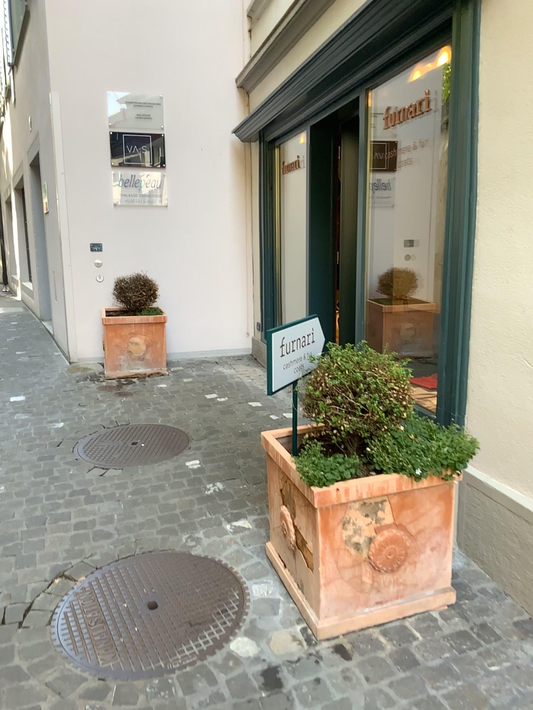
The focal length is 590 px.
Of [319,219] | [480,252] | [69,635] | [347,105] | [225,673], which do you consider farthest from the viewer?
[319,219]

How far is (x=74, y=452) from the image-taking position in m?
3.60

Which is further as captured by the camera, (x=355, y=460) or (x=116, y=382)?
(x=116, y=382)

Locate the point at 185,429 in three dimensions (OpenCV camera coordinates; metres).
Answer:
(-0.55, 0.52, 3.96)

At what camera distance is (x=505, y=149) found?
6.90 ft

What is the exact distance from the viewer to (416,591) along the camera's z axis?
2.13 m

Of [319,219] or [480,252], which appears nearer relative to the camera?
[480,252]

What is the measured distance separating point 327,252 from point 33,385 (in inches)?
105

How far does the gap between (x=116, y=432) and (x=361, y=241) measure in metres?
2.00

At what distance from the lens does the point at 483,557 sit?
2348 mm

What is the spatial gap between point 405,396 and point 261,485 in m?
1.26

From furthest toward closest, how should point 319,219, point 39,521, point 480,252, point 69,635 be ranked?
1. point 319,219
2. point 39,521
3. point 480,252
4. point 69,635

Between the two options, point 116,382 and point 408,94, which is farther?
point 116,382

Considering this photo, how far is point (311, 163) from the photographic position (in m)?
4.47

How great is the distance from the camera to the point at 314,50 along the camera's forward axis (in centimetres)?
381

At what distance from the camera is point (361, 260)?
361 centimetres

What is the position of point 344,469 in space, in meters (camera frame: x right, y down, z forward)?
(0.25, 0.39, 1.97)

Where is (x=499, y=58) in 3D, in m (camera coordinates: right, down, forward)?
(0.82, -1.05, 2.10)

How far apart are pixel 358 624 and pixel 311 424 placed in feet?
2.32

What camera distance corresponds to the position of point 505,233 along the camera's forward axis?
2.14m

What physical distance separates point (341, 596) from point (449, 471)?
566 mm

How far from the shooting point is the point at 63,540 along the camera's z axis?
8.72 feet

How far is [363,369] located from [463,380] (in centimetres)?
58
